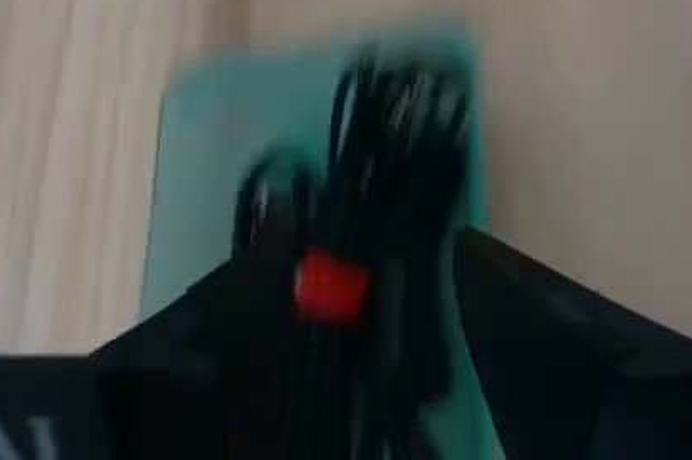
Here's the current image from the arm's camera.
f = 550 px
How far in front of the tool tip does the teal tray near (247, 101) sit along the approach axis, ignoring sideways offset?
About 190 millimetres

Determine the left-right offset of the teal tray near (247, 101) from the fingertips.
58 millimetres left

